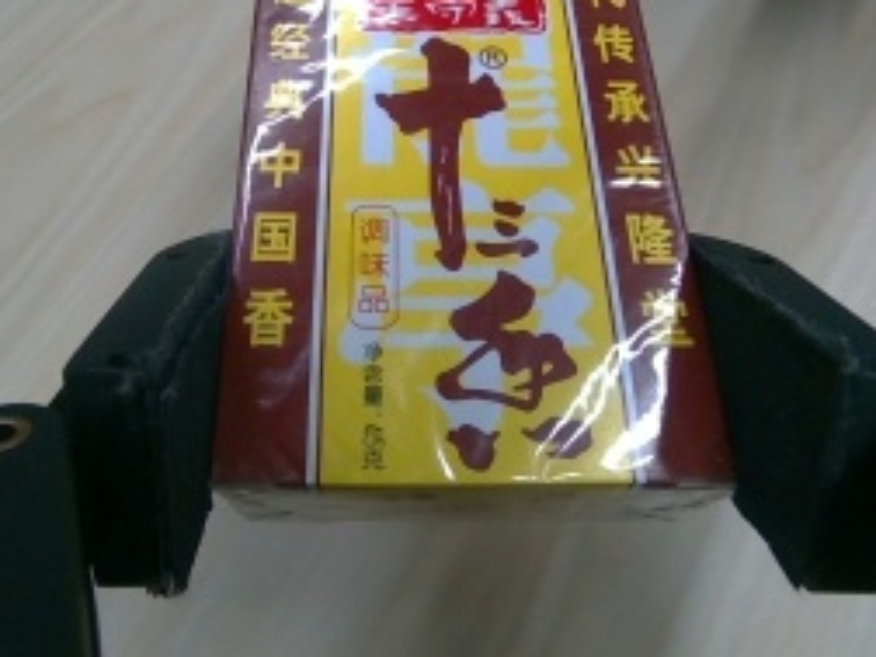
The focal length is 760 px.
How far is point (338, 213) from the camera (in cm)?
8.6
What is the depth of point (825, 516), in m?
0.068
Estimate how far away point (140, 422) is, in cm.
6.5
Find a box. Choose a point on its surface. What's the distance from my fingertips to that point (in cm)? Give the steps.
Where the fingertips would meet: pixel (457, 290), depth ≈ 11.4 cm
Box: pixel (464, 172), depth ≈ 8.8 cm
Ahead = object depth - fingertip depth = 8.8 - 11.4 = -2.6 cm
Right of the fingertips ≈ -0.1 cm
Down from the fingertips ≈ -1.5 cm
Straight-line distance = sqrt(ahead^2 + right^2 + down^2) = sqrt((-2.6)^2 + (-0.1)^2 + (-1.5)^2) = 3.0 cm
